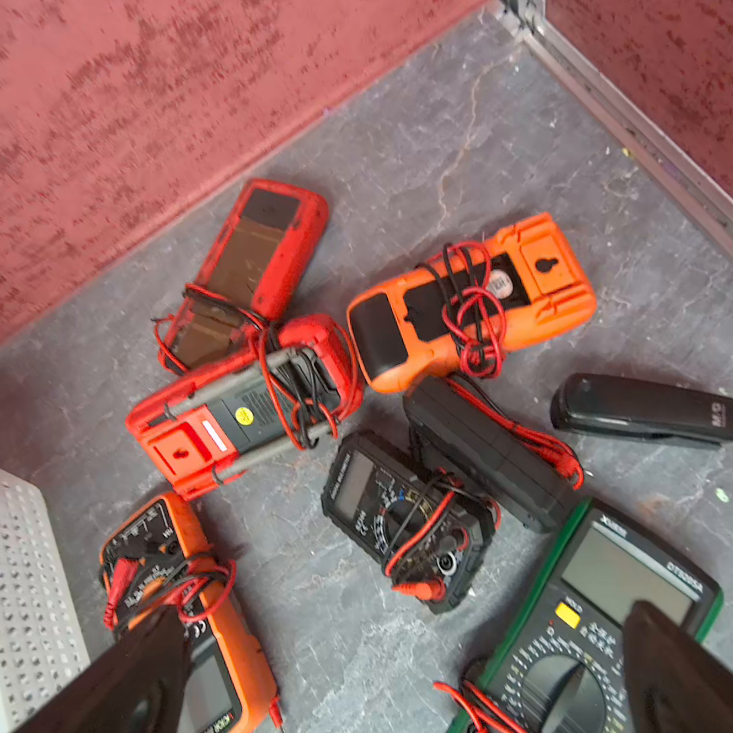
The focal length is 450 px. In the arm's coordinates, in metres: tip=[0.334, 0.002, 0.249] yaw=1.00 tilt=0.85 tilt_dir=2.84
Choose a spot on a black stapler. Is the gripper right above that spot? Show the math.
Black stapler: at (629, 409)
Where the gripper would land: (500, 576)
Error right in the image ≈ 0.088 m
Error up in the image ≈ 0.091 m
Image right, in the arm's axes = (cos(yaw), sin(yaw)) = (cos(1.00), sin(1.00)) = (0.540, 0.841)
Image up, in the arm's axes = (-sin(yaw), cos(yaw)) = (-0.841, 0.540)
Move = error right * image right + error up * image up = 0.088 * (0.540, 0.841) + 0.091 * (-0.841, 0.540) = (-0.029, 0.123) m
New position = tip + move = (0.334, 0.002) + (-0.029, 0.123) = (0.305, 0.125) m
Length of the move = sqrt((-0.029)^2 + 0.123^2) = 0.126 m
Lined up (within 0.02 m)? 0.126 >= 0.02, so no
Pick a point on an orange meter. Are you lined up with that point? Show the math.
Orange meter: at (540, 286)
Where the gripper would land: (500, 576)
Error right in the image ≈ 0.045 m
Error up in the image ≈ 0.178 m
Image right, in the arm's axes = (cos(yaw), sin(yaw)) = (cos(1.00), sin(1.00)) = (0.540, 0.841)
Image up, in the arm's axes = (-sin(yaw), cos(yaw)) = (-0.841, 0.540)
Move = error right * image right + error up * image up = 0.045 * (0.540, 0.841) + 0.178 * (-0.841, 0.540) = (-0.125, 0.134) m
New position = tip + move = (0.334, 0.002) + (-0.125, 0.134) = (0.209, 0.136) m
Length of the move = sqrt((-0.125)^2 + 0.134^2) = 0.183 m
Lined up (within 0.02 m)? 0.183 >= 0.02, so no
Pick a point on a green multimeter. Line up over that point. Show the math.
Green multimeter: at (554, 669)
Where the gripper would land: (500, 576)
Error right in the image ≈ 0.030 m
Error up in the image ≈ -0.044 m
Image right, in the arm's axes = (cos(yaw), sin(yaw)) = (cos(1.00), sin(1.00)) = (0.540, 0.841)
Image up, in the arm's axes = (-sin(yaw), cos(yaw)) = (-0.841, 0.540)
Move = error right * image right + error up * image up = 0.030 * (0.540, 0.841) + (-0.044) * (-0.841, 0.540) = (0.053, 0.001) m
New position = tip + move = (0.334, 0.002) + (0.053, 0.001) = (0.387, 0.003) m
Length of the move = sqrt(0.053^2 + 0.001^2) = 0.053 m
Lined up already (within 0.02 m)? 0.053 >= 0.02, so no
